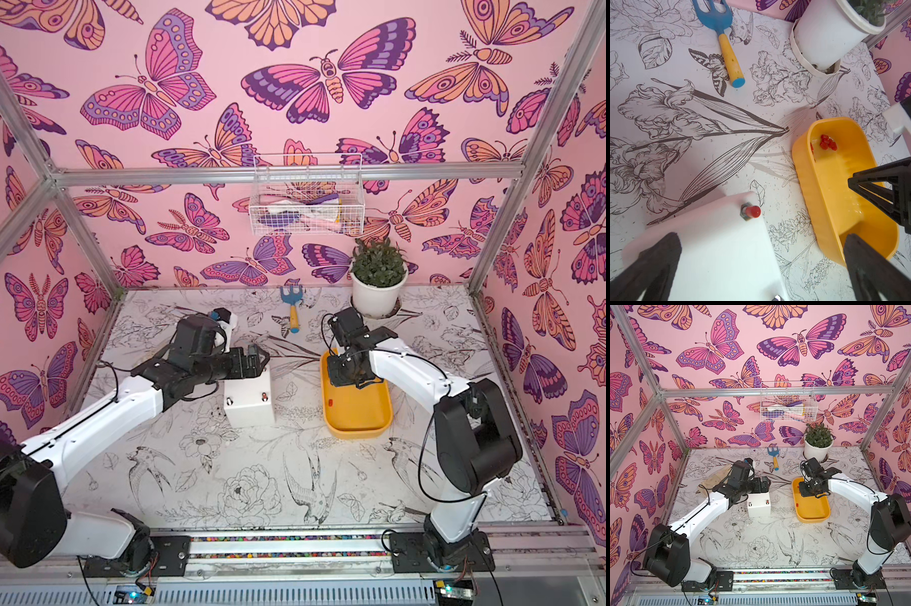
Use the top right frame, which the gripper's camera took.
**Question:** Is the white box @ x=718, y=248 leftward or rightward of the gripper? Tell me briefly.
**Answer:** Left, as far as I can tell.

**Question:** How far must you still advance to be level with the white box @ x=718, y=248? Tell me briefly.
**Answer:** 2.7 cm more.

